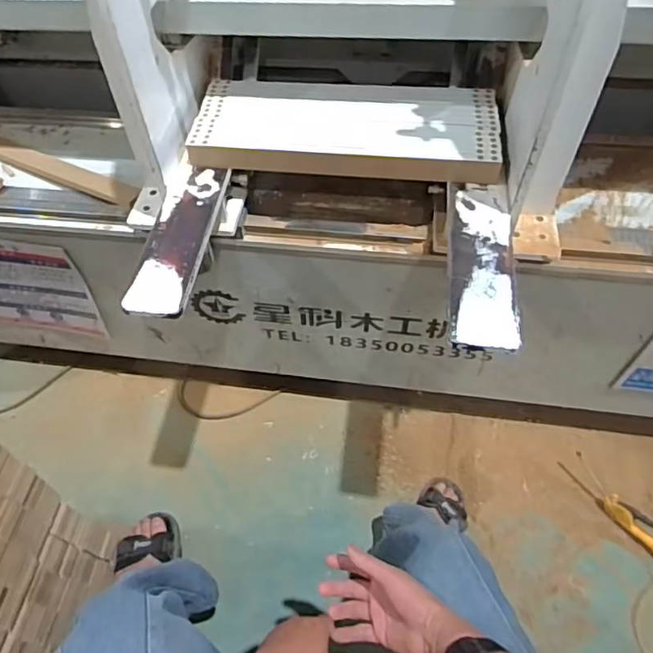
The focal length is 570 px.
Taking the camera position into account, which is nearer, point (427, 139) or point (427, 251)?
point (427, 139)

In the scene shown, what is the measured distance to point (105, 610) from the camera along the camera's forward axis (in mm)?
560

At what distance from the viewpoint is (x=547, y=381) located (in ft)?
3.64

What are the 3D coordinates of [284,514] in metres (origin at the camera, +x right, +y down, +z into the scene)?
(-0.086, 0.373, 1.172)

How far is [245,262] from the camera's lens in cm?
94.4

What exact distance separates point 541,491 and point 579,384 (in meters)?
0.24

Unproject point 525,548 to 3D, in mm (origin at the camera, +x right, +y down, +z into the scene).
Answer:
(369, 411, 1131)

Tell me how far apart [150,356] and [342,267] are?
0.53 meters

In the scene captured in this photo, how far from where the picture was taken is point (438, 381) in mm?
1183

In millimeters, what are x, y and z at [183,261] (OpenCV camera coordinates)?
(-180, -83, 703)

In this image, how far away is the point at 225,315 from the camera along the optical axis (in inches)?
42.50

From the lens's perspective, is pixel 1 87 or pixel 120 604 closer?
pixel 120 604

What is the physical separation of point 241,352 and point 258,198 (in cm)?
37.1

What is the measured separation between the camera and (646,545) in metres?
1.13

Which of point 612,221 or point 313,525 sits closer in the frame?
point 612,221

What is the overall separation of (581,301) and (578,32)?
1.556ft

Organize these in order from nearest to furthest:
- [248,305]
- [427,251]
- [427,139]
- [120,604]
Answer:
[120,604], [427,139], [427,251], [248,305]

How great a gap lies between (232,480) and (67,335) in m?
0.48

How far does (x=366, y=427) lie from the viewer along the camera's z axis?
4.176ft

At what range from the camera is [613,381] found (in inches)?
42.89

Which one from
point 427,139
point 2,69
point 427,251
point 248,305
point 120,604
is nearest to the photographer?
point 120,604

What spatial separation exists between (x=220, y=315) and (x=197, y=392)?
31.9 centimetres

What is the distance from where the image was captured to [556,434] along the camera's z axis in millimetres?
1232
